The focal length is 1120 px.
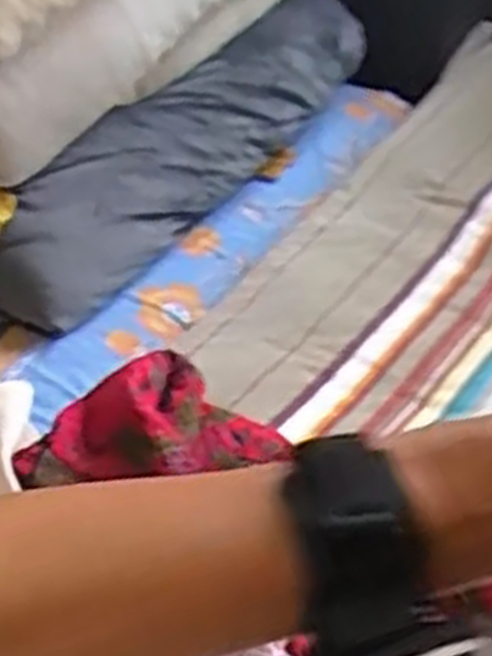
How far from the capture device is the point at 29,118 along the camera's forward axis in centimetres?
122.2

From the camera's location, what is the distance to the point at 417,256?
1.322 metres

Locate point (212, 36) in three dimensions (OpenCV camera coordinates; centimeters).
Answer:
(-4.0, -33.8, 129.9)

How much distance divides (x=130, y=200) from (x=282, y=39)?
11.54 inches

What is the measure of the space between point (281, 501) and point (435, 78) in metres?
1.325

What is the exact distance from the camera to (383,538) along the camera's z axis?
31.8 centimetres

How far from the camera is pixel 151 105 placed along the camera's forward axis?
1.312m

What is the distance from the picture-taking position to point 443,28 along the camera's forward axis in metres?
1.549

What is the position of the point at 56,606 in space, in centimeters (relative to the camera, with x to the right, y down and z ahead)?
(-5.2, 7.7, 30.7)

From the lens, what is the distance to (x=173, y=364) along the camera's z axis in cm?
116.8

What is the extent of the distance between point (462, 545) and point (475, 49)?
1.317 metres

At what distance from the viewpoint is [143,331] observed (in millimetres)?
1308

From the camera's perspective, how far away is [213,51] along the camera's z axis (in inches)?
52.80

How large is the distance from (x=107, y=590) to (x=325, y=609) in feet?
0.212

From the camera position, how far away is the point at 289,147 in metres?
1.421

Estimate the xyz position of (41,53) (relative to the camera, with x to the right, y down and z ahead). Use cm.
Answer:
(-21.2, -28.4, 113.9)

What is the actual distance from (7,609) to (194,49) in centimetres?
107.8
